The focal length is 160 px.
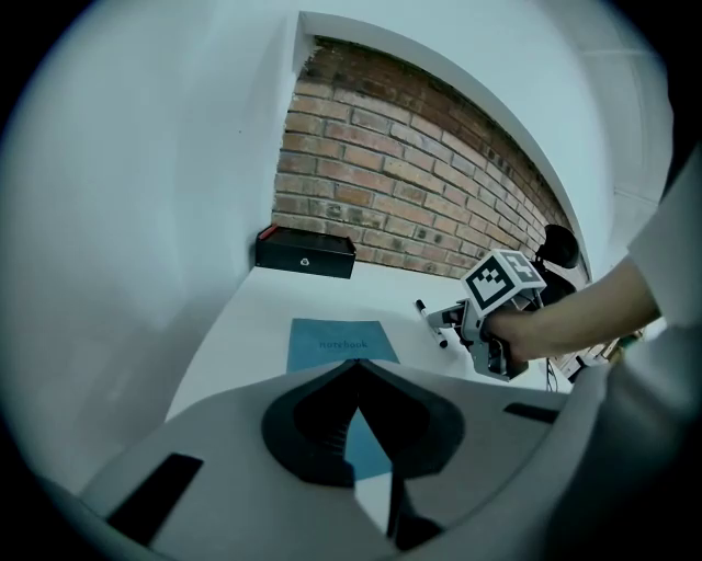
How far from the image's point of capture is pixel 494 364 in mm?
164

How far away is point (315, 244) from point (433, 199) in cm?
43.8

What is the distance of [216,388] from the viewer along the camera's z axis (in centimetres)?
13.0

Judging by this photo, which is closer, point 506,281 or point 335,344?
point 506,281

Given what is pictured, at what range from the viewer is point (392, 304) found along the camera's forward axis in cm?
37.8

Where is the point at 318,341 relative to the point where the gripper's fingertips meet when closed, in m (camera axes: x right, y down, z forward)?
(-0.058, 0.034, 0.112)

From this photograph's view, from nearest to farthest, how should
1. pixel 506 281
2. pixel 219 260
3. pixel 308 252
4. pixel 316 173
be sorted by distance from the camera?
pixel 506 281 < pixel 219 260 < pixel 308 252 < pixel 316 173

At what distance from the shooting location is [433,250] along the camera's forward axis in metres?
0.612

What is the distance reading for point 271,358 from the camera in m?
0.187

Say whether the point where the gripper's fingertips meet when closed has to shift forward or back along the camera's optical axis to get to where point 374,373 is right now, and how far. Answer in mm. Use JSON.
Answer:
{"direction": "back", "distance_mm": 26}

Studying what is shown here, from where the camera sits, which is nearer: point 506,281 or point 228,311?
point 506,281

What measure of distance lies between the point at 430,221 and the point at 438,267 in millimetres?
205

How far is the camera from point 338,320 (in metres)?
0.285

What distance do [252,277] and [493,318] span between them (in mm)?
427

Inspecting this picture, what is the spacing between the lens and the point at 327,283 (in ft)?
1.287

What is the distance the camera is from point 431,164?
45.9cm

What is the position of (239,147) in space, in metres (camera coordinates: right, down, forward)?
(-0.204, -0.237, 0.215)

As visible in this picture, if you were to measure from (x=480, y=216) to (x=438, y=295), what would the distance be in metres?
0.427

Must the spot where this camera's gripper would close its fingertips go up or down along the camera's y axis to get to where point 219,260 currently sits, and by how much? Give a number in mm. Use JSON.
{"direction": "up", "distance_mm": 89}

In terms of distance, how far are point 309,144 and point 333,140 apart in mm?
68

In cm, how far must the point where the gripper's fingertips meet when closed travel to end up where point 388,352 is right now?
14.0

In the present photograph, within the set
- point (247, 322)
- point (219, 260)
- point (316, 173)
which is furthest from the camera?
point (316, 173)

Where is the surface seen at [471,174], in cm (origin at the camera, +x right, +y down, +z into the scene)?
(44.3, -39.6, 48.9)

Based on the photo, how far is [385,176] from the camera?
1.506 ft

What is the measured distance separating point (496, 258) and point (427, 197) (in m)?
0.434

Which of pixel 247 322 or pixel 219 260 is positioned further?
pixel 219 260

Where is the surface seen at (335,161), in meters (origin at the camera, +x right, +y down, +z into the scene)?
(-0.054, -0.338, 0.416)
